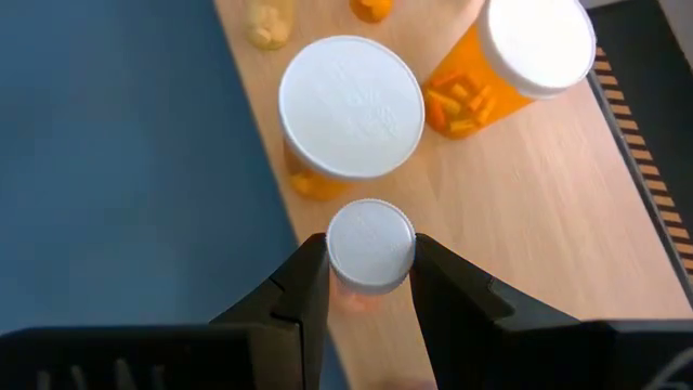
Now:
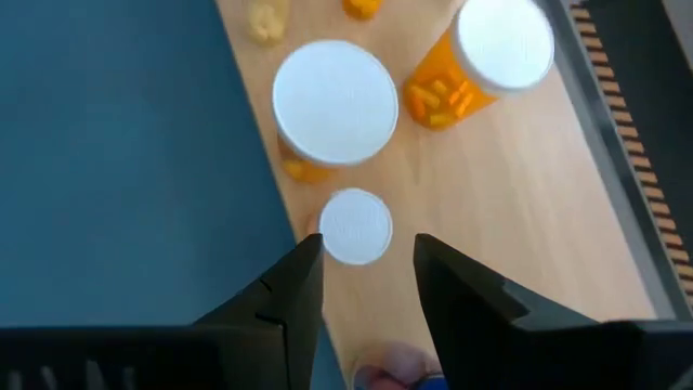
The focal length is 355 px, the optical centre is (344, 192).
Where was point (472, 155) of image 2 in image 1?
[496, 165]
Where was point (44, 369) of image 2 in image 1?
on the gripper
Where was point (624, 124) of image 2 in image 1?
[631, 133]
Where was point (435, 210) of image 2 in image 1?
[458, 227]
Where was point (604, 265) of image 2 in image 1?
[647, 286]
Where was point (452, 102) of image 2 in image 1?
[474, 107]
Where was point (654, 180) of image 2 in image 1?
[665, 190]
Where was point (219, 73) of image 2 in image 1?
[219, 81]
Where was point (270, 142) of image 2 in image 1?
[274, 154]
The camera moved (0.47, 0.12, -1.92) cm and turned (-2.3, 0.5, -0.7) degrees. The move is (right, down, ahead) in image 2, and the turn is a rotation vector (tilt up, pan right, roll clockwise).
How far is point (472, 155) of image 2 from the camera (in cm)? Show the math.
Match in image 1: (496, 165)
Lens distortion: small
Corrected for the turn = (496, 165) rotated by (2.3, -0.5, 0.7) degrees = (493, 153)
Disparity in x = 493 − 472 = 21 px
Pixels from centre = 493 − 344 = 149 px
Depth = (focal length × move right − pixels from centre × move ahead) ÷ disparity = (355 × 0.47 − 149 × (-1.92)) ÷ 21 = (166.85 − (-286.08)) ÷ 21 = 452.93 ÷ 21 = 21.6 cm
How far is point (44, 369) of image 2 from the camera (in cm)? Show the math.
Match in image 1: it moves with the camera, so can't triangulate
Depth ≈ 3.4 cm
